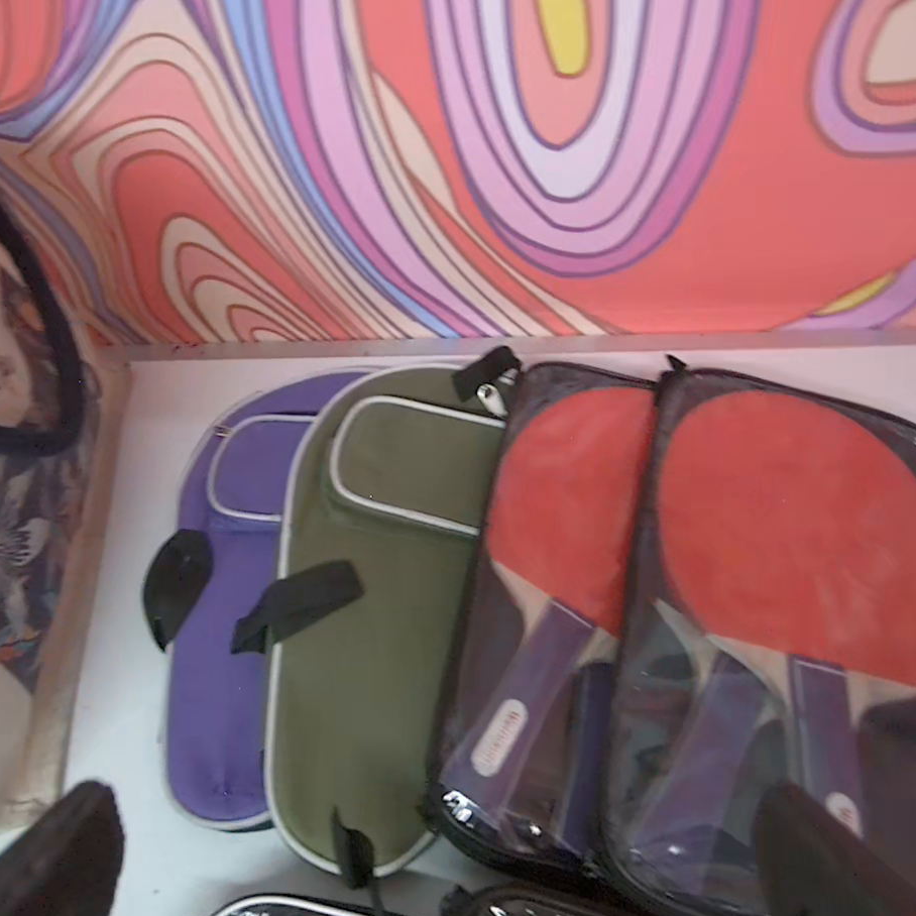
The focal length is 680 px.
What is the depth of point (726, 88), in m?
0.405
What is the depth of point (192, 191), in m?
0.512
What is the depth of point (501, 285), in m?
0.528
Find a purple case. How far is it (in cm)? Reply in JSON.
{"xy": [233, 483], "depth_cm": 45.2}
